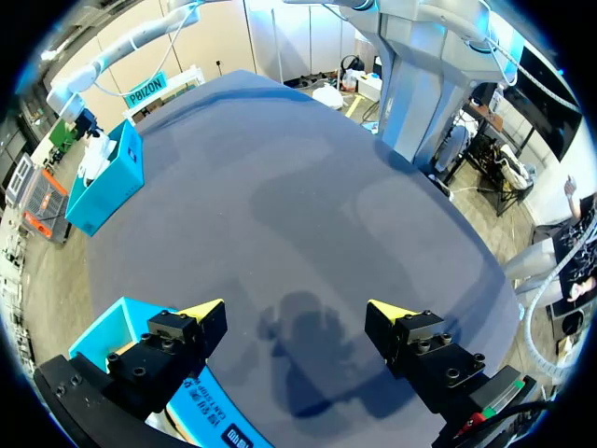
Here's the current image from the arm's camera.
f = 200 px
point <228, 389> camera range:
0.241 m
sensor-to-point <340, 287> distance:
0.321 m
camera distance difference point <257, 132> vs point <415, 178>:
0.103 m
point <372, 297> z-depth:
0.308 m
